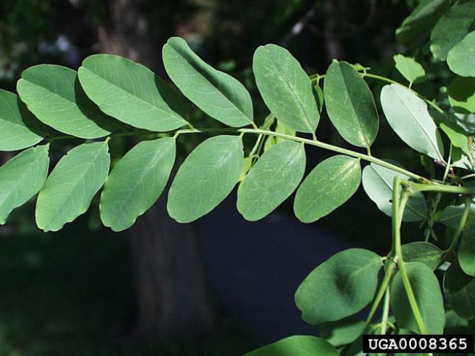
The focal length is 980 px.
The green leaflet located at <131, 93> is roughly 22 mm across.
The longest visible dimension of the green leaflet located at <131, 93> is 44 mm.
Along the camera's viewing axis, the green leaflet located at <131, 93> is 363 mm out.
